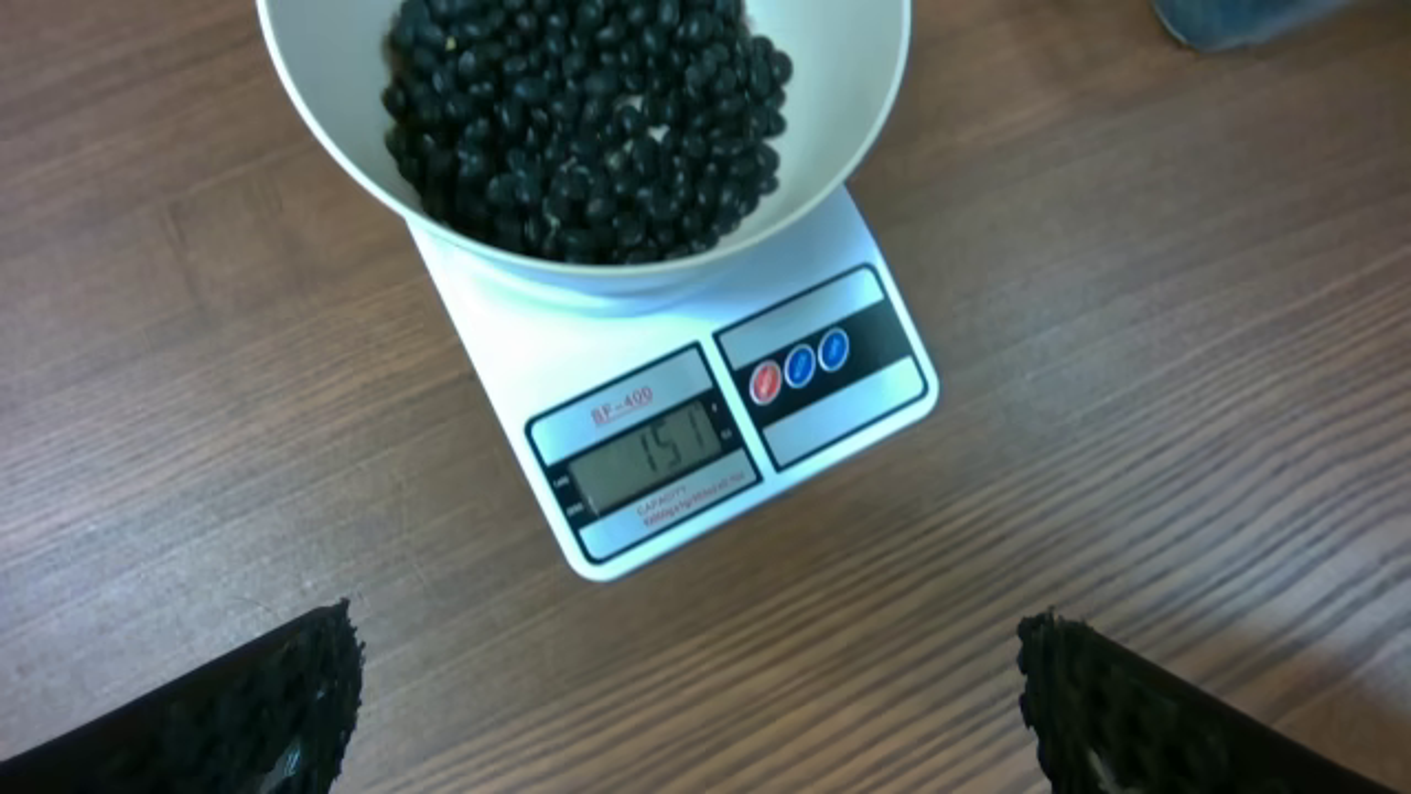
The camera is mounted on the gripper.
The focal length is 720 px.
In terms of width, is the display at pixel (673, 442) larger than 48 mm? nope
relative to the bean-filled bowl at pixel (600, 135), is the display down or up in the photo down
